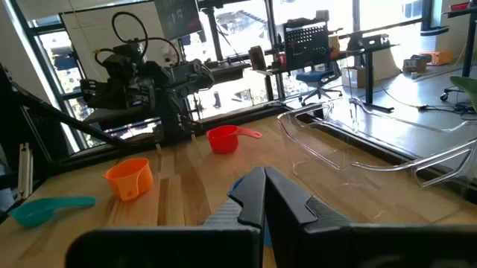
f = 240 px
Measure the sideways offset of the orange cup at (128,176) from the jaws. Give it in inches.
Left 9.0 in.
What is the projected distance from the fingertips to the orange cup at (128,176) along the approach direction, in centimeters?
Roughly 30.4 cm.
